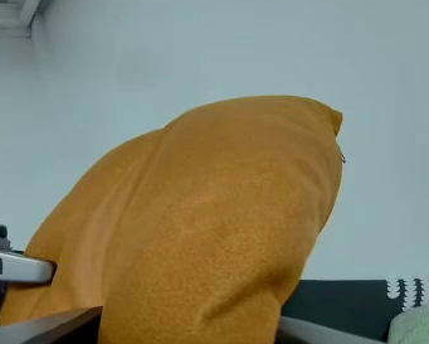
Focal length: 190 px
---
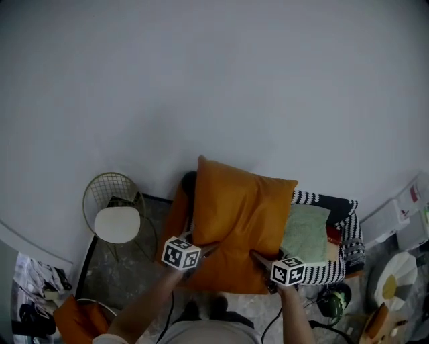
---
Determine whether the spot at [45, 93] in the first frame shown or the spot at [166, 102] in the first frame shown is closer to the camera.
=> The spot at [166, 102] in the first frame shown, I think.
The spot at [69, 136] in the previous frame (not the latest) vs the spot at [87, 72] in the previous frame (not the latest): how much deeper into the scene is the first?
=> It's 6.9 inches deeper.
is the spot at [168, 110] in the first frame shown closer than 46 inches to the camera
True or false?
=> true
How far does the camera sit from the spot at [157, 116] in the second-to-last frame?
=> The depth is 35.1 inches.
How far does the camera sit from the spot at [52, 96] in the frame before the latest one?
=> Close to 45.7 inches.
